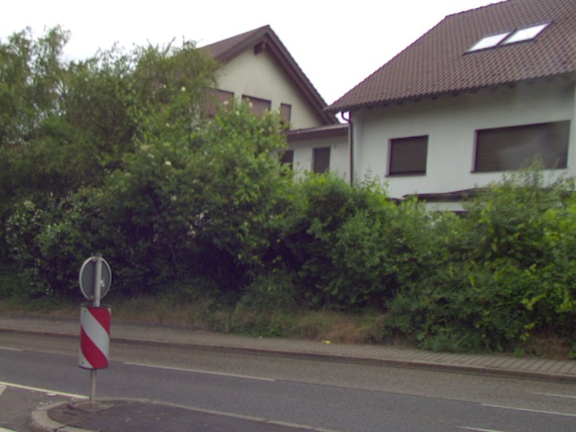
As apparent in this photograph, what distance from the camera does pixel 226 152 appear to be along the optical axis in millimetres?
16638

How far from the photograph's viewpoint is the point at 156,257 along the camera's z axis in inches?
726

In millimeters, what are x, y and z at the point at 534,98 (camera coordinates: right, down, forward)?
(7216, -3385, 22608)

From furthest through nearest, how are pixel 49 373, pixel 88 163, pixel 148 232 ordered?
pixel 88 163 > pixel 148 232 > pixel 49 373

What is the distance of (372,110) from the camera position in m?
26.8

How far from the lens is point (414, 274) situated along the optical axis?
599 inches

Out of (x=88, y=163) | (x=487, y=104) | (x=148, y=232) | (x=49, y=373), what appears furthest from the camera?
(x=487, y=104)

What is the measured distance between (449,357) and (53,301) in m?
12.5

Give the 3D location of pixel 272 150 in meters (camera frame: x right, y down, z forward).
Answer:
(-0.49, -1.79, 19.55)

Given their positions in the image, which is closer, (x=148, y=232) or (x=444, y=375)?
(x=444, y=375)

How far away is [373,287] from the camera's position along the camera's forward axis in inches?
620

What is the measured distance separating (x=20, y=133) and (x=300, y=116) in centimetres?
1710

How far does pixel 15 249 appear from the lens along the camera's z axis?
20270mm

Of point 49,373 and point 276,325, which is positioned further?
point 276,325

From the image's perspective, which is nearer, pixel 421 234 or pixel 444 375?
pixel 444 375

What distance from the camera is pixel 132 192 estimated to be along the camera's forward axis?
17.0m

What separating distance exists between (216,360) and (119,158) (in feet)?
26.4

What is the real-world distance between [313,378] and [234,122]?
405 inches

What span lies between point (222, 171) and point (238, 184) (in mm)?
501

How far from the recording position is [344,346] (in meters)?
14.7

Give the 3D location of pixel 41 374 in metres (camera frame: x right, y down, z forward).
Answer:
(-3.84, 2.42, 10.02)

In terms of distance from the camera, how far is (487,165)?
23.8m

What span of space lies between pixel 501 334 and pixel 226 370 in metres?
5.26
